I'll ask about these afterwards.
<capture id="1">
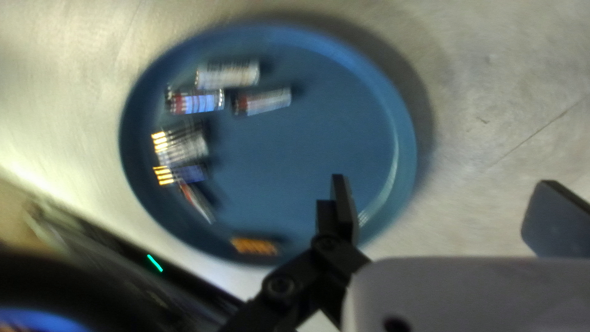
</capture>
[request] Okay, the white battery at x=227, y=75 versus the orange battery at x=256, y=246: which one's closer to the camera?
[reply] The white battery
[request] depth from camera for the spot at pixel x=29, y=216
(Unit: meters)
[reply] 0.352 metres
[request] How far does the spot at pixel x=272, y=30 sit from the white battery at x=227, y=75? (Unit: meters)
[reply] 0.046 metres
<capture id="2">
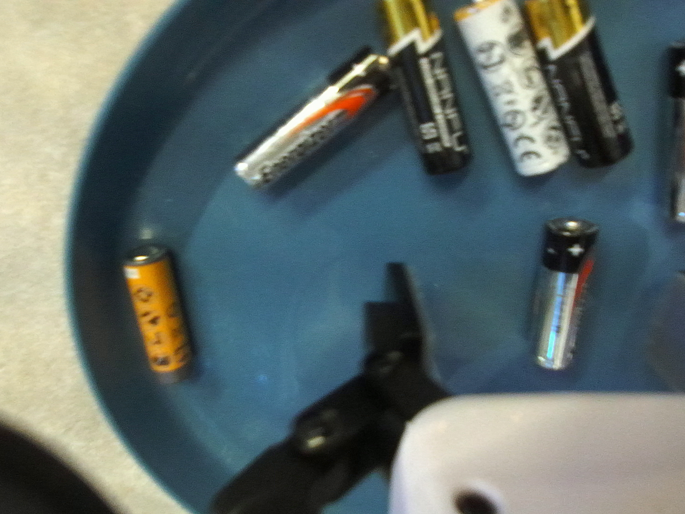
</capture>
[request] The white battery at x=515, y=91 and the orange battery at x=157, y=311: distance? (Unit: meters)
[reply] 0.125 metres
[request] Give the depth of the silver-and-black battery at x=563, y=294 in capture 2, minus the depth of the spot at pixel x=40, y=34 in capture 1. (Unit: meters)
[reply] -0.086 metres
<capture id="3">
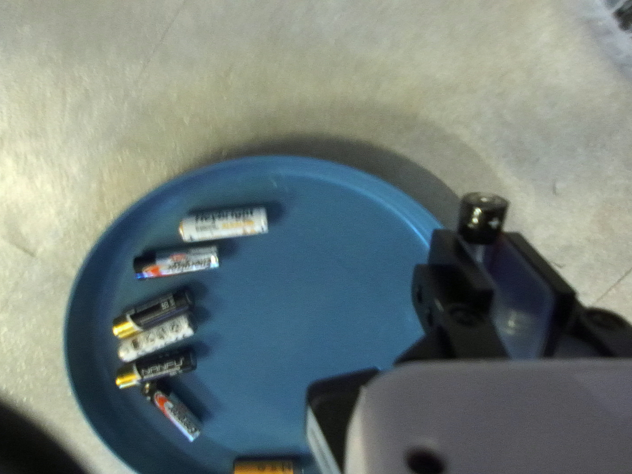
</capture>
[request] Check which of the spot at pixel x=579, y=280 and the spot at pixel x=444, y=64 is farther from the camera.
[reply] The spot at pixel x=579, y=280
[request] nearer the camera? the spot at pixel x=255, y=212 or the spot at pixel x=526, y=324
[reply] The spot at pixel x=526, y=324
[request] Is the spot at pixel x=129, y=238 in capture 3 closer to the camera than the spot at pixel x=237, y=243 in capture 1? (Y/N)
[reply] Y
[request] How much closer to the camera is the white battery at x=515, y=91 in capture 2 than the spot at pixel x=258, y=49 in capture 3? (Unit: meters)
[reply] 0.105 metres
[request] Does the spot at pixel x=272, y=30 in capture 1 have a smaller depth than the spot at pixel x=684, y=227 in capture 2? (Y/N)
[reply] N
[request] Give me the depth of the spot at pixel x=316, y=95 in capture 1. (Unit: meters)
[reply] 0.258 metres
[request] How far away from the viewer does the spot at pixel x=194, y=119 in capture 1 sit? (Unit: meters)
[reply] 0.273 metres
